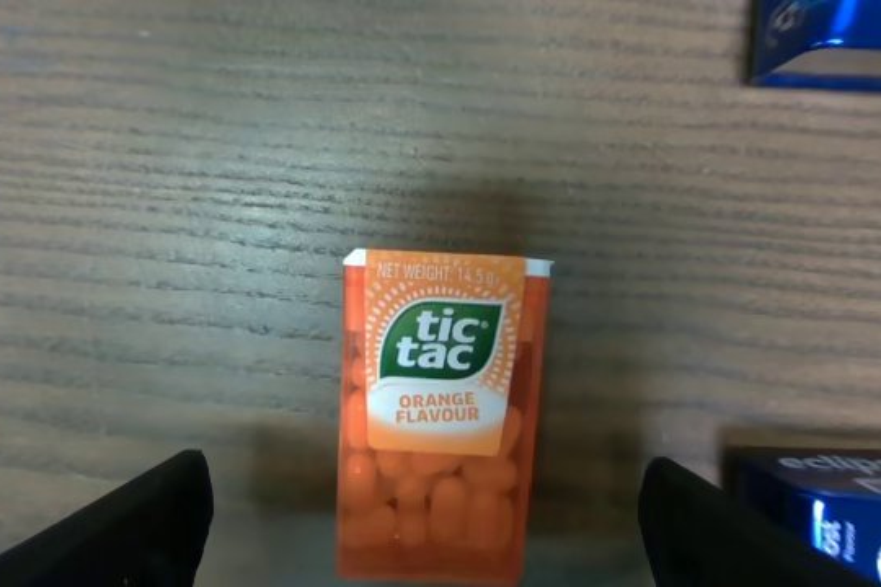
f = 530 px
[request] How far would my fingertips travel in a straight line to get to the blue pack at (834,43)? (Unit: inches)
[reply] About 4.2 in
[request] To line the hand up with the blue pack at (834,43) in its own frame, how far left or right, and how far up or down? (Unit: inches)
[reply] 2.7 in to the right, 2.9 in up
